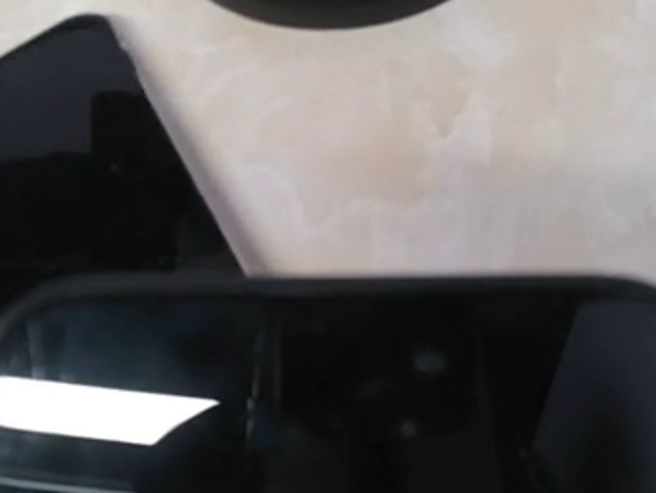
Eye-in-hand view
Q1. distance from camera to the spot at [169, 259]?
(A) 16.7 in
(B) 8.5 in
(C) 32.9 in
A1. (B)

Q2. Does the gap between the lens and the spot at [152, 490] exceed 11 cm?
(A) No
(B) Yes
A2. (A)

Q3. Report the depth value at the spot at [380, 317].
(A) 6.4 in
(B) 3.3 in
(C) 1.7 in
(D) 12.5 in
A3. (B)

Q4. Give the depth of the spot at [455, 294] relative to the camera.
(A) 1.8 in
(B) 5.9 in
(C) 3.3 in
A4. (C)

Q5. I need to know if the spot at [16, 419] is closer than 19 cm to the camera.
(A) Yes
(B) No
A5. (A)

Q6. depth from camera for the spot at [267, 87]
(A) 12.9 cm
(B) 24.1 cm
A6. (B)

